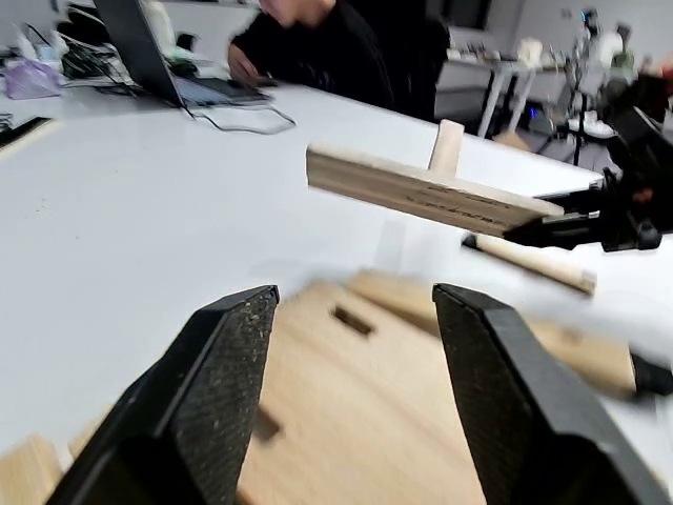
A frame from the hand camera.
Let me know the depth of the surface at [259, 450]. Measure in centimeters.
I'd say 15.8 cm.
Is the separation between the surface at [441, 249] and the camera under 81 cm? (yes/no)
yes
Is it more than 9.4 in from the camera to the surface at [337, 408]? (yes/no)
no
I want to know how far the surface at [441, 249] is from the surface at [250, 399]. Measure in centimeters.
Roughly 31.5 cm in a straight line.
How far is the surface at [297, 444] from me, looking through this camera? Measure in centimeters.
Estimated at 16.1 cm.
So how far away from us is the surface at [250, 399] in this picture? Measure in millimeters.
Roughly 79 mm from the viewpoint.
